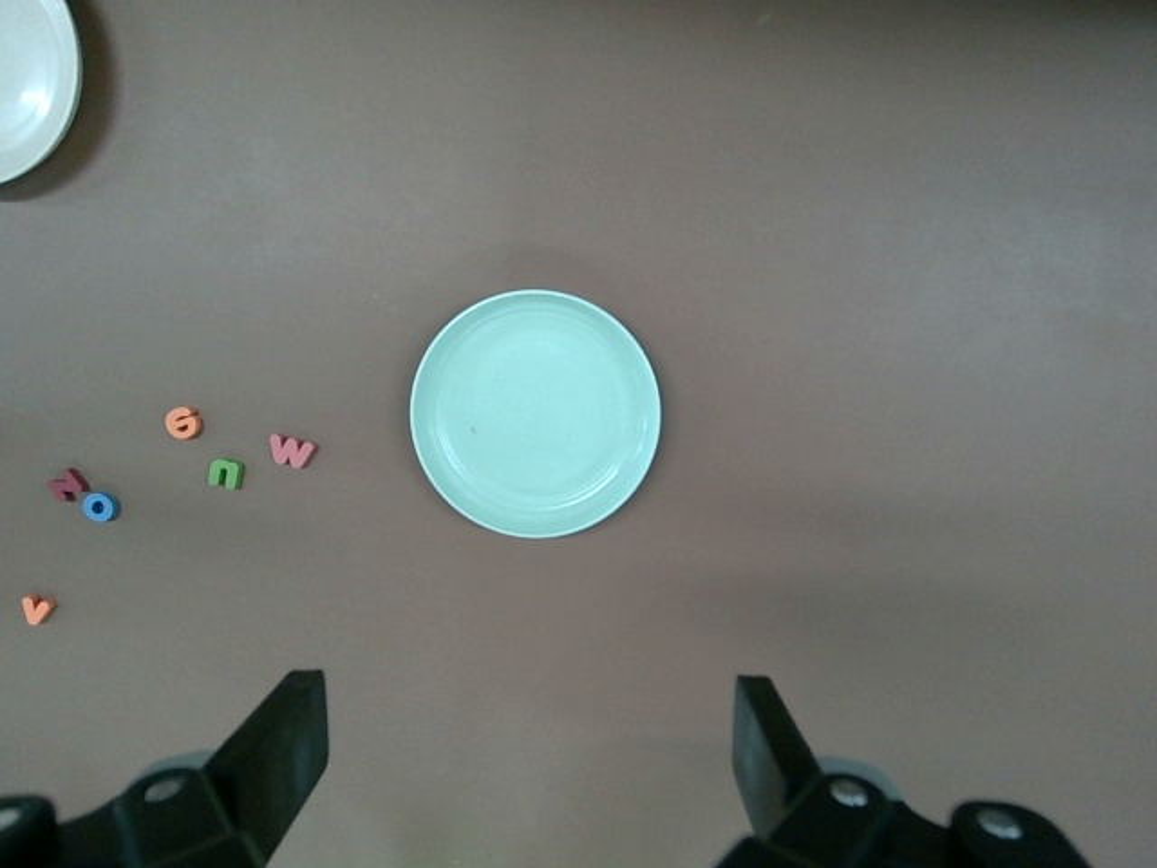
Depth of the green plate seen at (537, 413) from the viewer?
Roughly 578 mm from the viewpoint.

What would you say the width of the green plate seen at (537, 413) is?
Around 200 mm across.

